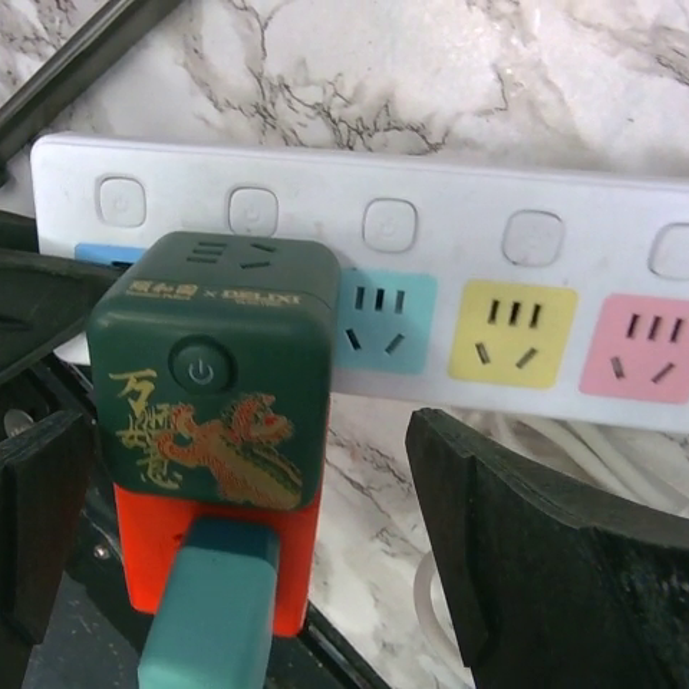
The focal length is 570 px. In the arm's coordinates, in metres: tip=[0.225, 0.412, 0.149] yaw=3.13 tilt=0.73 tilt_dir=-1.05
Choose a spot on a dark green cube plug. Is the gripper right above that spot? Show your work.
Dark green cube plug: at (213, 338)
Spot straight below the gripper: (249, 422)
Offset right in the picture ~ 0.003 m
Offset up in the picture ~ 0.029 m
Picture right, in the arm's axes = (cos(yaw), sin(yaw)) = (cos(3.13), sin(3.13)) = (-1.000, 0.012)
Picture up, in the arm's axes = (-sin(yaw), cos(yaw)) = (-0.012, -1.000)
Move = offset right * picture right + offset up * picture up = 0.003 * (-1.000, 0.012) + 0.029 * (-0.012, -1.000) = (-0.003, -0.029) m
Target = tip + move = (0.225, 0.412) + (-0.003, -0.029) = (0.222, 0.383) m
Distance to move = sqrt((-0.003)**2 + (-0.029)**2) = 0.029 m
Lined up (within 0.02 m)? 0.029 >= 0.02, so no
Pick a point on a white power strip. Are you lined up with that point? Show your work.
White power strip: at (547, 293)
Spot straight below the gripper: (249, 422)
Offset right in the picture ~ 0.070 m
Offset up in the picture ~ 0.030 m
Picture right, in the arm's axes = (cos(yaw), sin(yaw)) = (cos(3.13), sin(3.13)) = (-1.000, 0.012)
Picture up, in the arm's axes = (-sin(yaw), cos(yaw)) = (-0.012, -1.000)
Move = offset right * picture right + offset up * picture up = 0.070 * (-1.000, 0.012) + 0.030 * (-0.012, -1.000) = (-0.070, -0.029) m
Target = tip + move = (0.225, 0.412) + (-0.070, -0.029) = (0.155, 0.383) m
Distance to move = sqrt((-0.070)**2 + (-0.029)**2) = 0.076 m
Lined up (within 0.02 m)? 0.076 >= 0.02, so no
